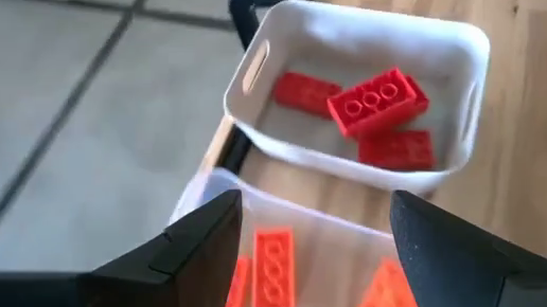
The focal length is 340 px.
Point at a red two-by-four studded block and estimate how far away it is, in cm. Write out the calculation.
Position in the image: (398, 150)
Opposite edges: (358, 150), (431, 150)
Apparent size = 431 - 358 = 73 px
Real size ~ 6.3 cm
Distance from the camera = focal length * real size / apparent size = 340 * 6.3 / 73 = 29.3 cm
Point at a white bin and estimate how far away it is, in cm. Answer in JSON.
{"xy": [338, 43], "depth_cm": 35.8}
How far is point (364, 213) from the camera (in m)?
0.302
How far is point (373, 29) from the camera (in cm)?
31.9
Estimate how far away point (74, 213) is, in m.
1.381
